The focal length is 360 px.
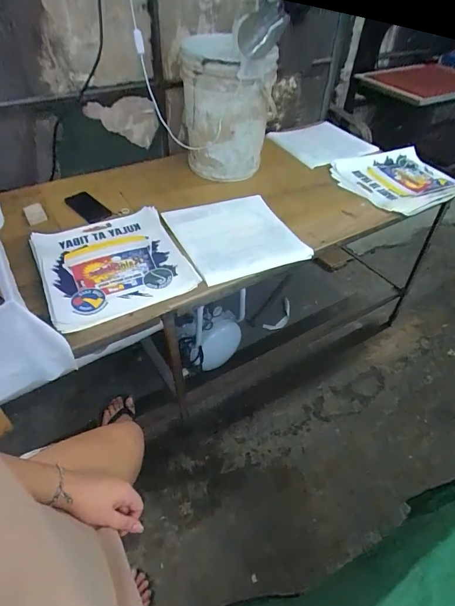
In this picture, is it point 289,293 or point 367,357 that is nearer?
point 367,357

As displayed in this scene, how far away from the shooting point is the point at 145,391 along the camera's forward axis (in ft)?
5.16

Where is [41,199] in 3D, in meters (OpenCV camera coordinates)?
(-0.607, -0.338, 1.190)

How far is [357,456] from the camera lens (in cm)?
133.5

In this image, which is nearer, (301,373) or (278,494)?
(278,494)

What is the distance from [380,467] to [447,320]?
3.074 ft

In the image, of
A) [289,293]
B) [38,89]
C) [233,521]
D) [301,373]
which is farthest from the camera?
[289,293]

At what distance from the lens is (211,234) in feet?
3.35

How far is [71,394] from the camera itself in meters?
1.53

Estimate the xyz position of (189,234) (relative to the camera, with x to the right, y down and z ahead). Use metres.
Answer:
(-0.107, -0.191, 1.020)

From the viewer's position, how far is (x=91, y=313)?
82.7 centimetres

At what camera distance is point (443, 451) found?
135.0cm

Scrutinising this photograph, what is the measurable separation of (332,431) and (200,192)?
1.02m

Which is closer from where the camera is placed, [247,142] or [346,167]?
[247,142]

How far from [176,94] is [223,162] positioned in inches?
11.32

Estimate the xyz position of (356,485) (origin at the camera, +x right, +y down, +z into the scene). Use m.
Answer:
(0.449, 0.634, 1.266)

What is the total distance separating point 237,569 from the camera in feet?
3.69

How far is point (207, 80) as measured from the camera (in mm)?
1032

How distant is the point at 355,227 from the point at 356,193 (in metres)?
0.25

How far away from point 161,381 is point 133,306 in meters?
0.79

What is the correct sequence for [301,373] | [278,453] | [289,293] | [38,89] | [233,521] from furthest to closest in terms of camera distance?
[289,293], [301,373], [278,453], [233,521], [38,89]

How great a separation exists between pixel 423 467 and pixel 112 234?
4.239 ft

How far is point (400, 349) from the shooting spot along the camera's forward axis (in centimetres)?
166.3
